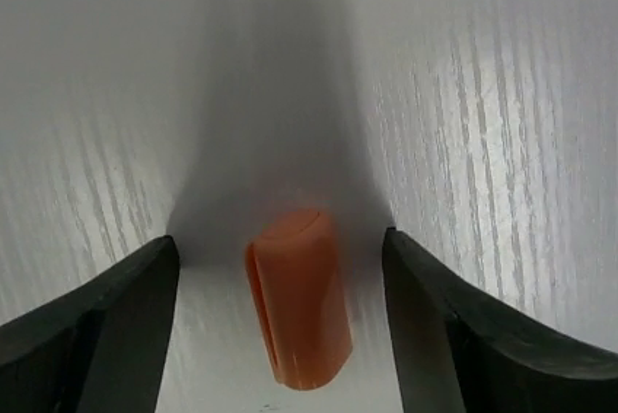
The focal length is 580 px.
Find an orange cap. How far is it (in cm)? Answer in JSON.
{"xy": [292, 260], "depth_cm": 12.5}
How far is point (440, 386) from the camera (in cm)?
8.7
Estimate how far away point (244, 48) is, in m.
0.135
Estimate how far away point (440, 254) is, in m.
0.151
